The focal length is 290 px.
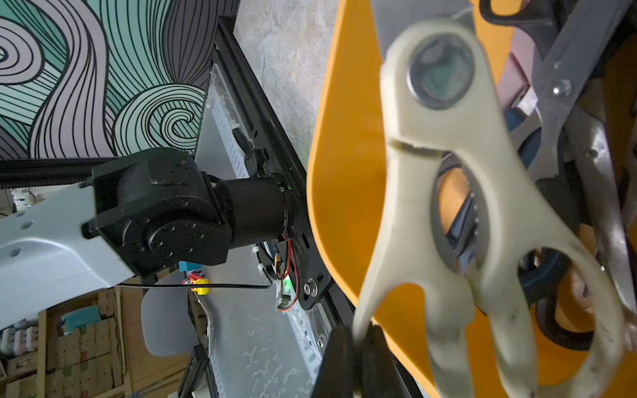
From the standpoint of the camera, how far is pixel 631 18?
0.257ft

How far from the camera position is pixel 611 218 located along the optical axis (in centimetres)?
9.2

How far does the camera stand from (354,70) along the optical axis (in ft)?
0.489

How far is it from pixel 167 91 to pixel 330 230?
1.597 ft

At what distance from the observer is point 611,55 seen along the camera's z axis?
85 millimetres

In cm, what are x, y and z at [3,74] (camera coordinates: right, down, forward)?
(-41.4, -15.6, 42.3)

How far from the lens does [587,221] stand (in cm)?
9.9

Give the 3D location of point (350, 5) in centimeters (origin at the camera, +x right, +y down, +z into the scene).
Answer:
(1.5, -8.5, 13.2)

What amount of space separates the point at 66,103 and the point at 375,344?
0.589 metres

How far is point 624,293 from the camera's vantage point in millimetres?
94

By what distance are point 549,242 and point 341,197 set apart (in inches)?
4.28

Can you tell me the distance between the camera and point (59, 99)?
473 mm

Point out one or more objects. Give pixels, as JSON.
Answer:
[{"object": "cream shears", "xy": [447, 169]}]

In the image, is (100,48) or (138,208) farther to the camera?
(100,48)

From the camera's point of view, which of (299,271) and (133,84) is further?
(133,84)

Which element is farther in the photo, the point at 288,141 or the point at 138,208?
the point at 288,141

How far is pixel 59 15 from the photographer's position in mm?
392

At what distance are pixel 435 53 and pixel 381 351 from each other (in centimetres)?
7.3
